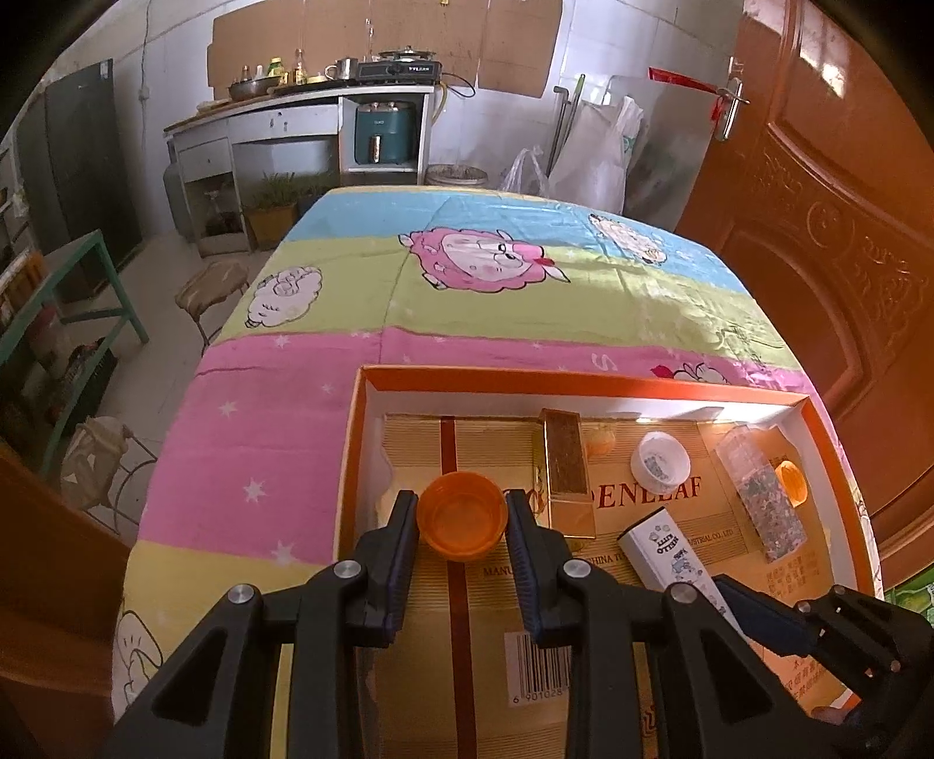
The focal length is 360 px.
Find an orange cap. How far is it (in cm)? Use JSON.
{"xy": [462, 512], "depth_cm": 11.9}
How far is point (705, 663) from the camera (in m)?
0.043
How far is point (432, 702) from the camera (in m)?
0.089
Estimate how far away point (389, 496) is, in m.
0.138
